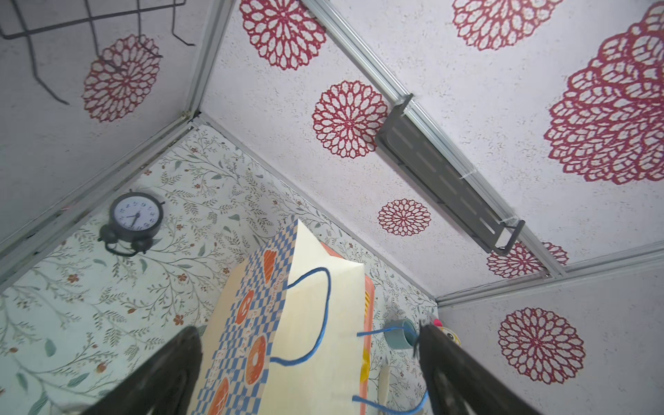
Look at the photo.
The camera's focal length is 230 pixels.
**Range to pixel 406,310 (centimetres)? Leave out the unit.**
84.6

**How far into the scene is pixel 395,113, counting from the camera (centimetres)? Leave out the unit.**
53.3

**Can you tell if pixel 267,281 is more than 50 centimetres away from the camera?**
No.

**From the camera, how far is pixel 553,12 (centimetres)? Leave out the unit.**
39.9

